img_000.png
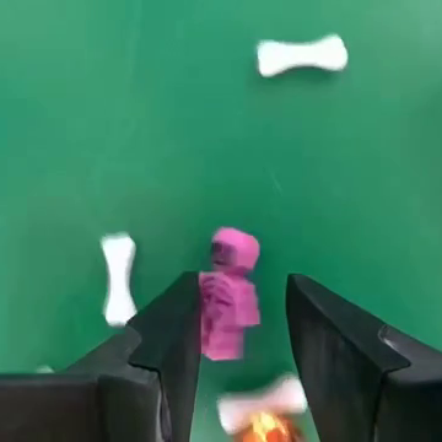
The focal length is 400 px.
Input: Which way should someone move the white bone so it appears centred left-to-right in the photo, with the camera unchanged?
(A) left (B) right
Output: A
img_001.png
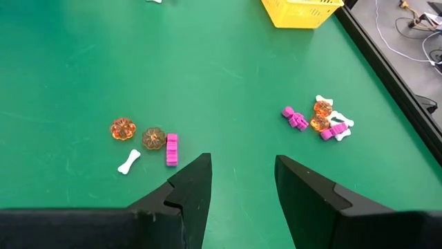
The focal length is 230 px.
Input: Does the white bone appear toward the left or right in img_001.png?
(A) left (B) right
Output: A
